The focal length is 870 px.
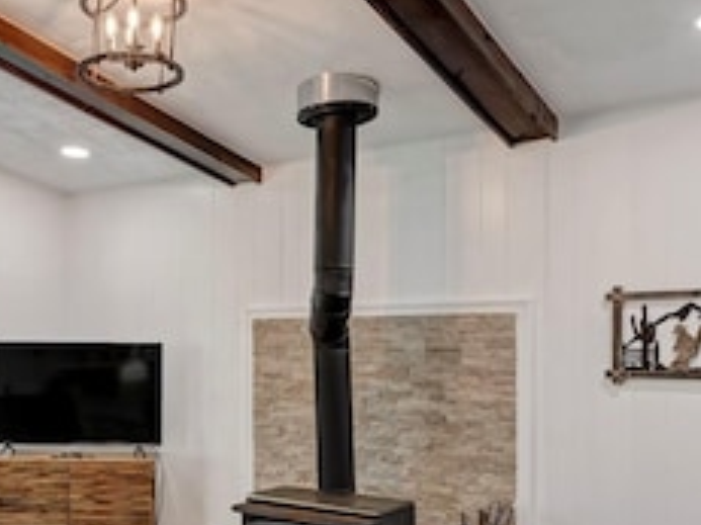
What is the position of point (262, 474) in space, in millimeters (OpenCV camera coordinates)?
(-470, 1104, 4472)

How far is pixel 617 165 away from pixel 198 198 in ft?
6.60

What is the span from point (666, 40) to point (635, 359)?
4.02ft

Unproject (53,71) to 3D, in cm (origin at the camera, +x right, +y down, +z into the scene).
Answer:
(-116, -75, 328)

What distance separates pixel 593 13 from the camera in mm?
3149

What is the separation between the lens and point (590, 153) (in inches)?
159

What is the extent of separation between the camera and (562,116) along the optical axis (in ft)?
13.4

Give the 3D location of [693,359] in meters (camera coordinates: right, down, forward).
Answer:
(1.22, 0.39, 3.76)

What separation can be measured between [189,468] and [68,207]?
176 centimetres

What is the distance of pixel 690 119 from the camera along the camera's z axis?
388 centimetres

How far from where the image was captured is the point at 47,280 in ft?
16.1

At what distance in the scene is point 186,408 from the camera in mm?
4684

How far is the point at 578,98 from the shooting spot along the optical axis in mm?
3879

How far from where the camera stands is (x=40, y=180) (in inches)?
190

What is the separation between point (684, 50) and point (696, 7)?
341 millimetres

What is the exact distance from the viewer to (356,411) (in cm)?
433

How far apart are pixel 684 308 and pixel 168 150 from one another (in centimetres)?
223

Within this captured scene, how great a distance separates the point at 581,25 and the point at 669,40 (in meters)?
0.33
